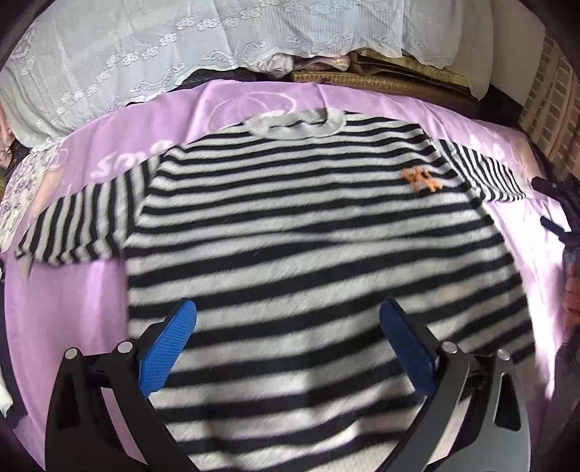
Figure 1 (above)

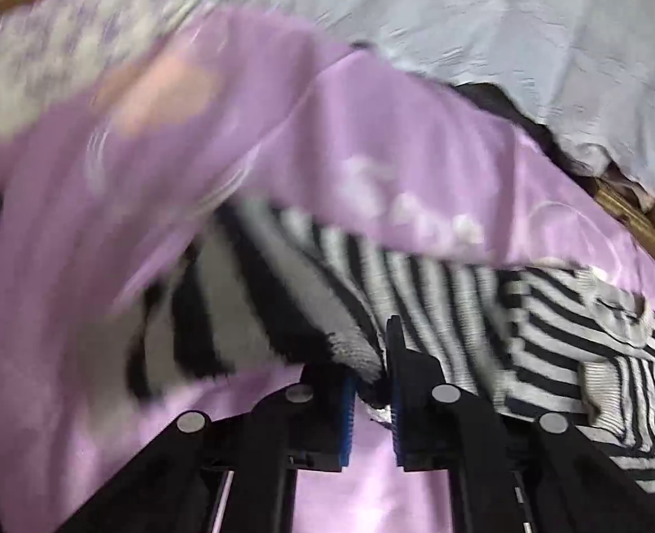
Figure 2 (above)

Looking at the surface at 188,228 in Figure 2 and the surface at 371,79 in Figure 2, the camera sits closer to the surface at 188,228 in Figure 2.
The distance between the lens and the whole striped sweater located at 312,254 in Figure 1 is 0.175 m.
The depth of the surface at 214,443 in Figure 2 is 0.069 m.
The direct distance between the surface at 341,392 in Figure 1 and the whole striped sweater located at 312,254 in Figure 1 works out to 0.106 m.
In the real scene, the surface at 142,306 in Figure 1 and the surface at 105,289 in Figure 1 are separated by 0.063 m, point to point.
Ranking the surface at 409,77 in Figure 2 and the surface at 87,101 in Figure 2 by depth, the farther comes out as the surface at 409,77 in Figure 2.
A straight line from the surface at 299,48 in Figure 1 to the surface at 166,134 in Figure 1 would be 0.395 m long.
